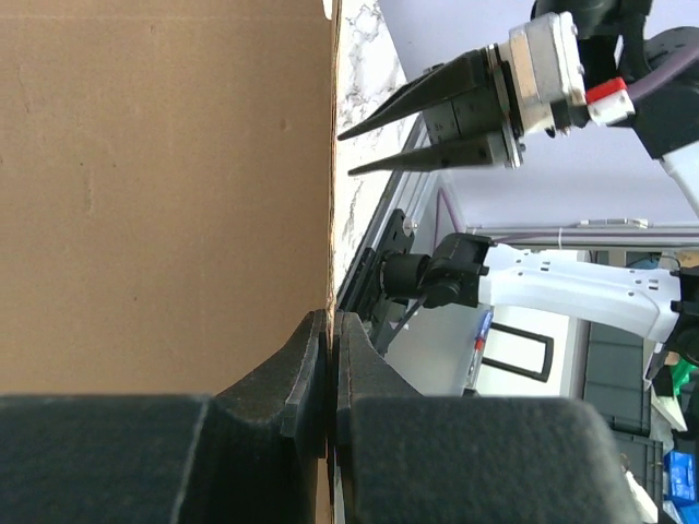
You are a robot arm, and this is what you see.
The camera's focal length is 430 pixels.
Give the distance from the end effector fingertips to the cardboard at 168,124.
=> roughly 3.9 in
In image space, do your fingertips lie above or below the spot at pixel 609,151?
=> below
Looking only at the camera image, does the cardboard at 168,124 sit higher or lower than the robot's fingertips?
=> higher
